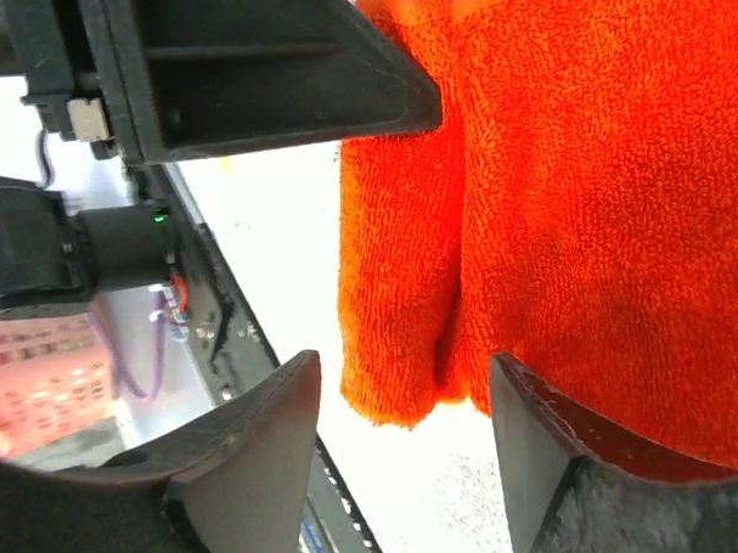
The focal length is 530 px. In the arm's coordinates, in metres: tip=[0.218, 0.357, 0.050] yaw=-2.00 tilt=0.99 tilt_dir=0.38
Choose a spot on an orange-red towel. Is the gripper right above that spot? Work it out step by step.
Orange-red towel: pixel (640, 227)
Going straight down, the gripper lands at: (462, 339)
Error right in the image ≈ 0.050 m
Error up in the image ≈ 0.039 m
Image right, in the arm's axes = (cos(yaw), sin(yaw)) = (cos(-2.00), sin(-2.00)) = (-0.416, -0.909)
Image up, in the arm's axes = (-sin(yaw), cos(yaw)) = (0.909, -0.416)
Move = error right · image right + error up · image up = 0.050 · (-0.416, -0.909) + 0.039 · (0.909, -0.416) = (0.015, -0.062) m
Goal = tip + move = (0.218, 0.357) + (0.015, -0.062) = (0.233, 0.295) m
Distance to move = √(0.015² + (-0.062)²) = 0.064 m
Lined up (within 0.02 m)? 0.064 ≥ 0.02, so no
